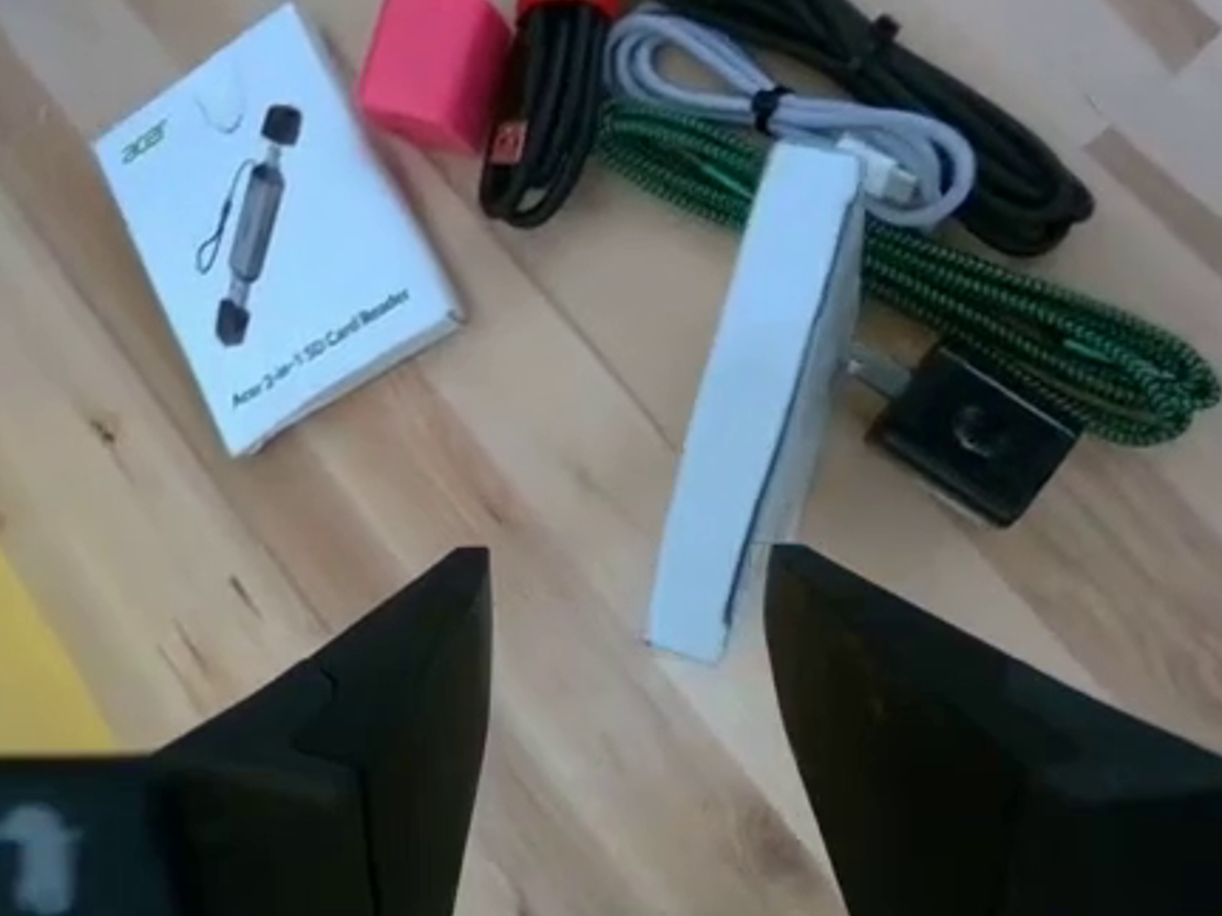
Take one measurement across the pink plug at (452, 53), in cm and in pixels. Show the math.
Real size: about 3.6 cm
Opposite edges: (379, 34), (502, 66)
Apparent size = sqrt((502 - 379)^2 + (66 - 34)^2) = 127 px
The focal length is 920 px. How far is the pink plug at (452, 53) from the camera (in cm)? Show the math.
Distance from the camera = focal length * real size / apparent size = 920 * 3.6 / 127 = 26.1 cm
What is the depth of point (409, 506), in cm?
28.7
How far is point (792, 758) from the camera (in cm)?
25.5
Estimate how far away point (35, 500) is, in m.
0.32
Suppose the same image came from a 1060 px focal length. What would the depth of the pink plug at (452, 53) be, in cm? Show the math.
Distance from the camera = focal length * real size / apparent size = 1060 * 3.6 / 127 = 30.0 cm
